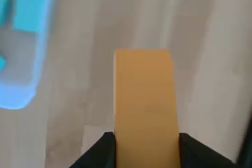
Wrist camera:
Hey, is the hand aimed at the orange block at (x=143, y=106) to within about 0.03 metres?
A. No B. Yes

B

